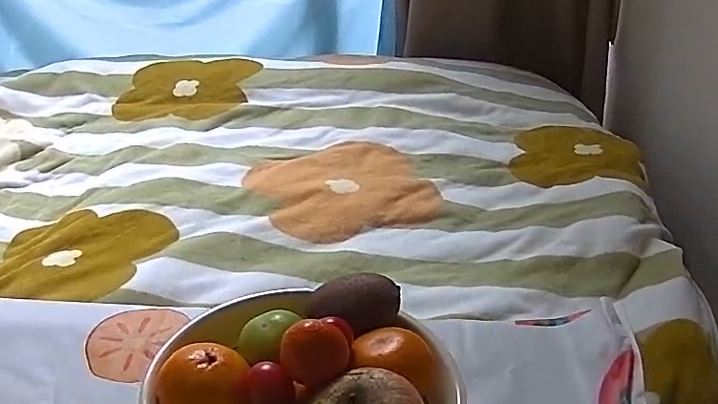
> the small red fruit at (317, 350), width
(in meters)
It measures about 0.039 m.
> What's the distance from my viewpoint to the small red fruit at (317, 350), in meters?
Around 0.406 m.
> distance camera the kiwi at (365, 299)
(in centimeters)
46.6 cm, roughly.
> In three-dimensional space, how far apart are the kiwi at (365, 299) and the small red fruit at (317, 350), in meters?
About 0.075 m.
